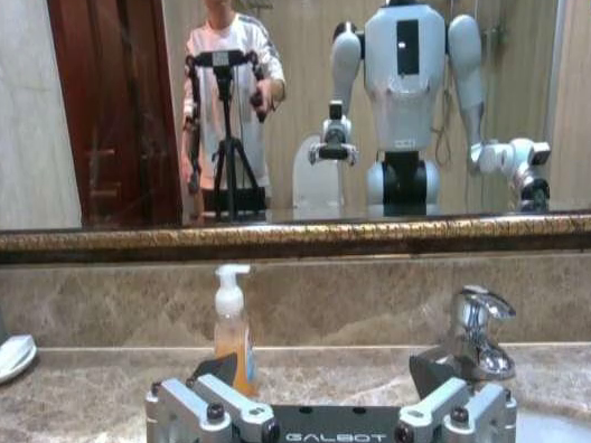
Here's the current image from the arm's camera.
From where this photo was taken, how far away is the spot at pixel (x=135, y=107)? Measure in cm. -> 189.7 centimetres
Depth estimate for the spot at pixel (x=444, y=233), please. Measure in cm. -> 48.6 centimetres
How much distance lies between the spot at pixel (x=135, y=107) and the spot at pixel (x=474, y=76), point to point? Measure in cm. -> 159.3 centimetres
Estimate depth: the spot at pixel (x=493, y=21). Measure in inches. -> 88.4 inches
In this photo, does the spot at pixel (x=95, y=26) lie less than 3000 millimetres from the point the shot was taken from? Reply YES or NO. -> YES
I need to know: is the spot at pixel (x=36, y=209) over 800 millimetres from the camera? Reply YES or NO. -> YES
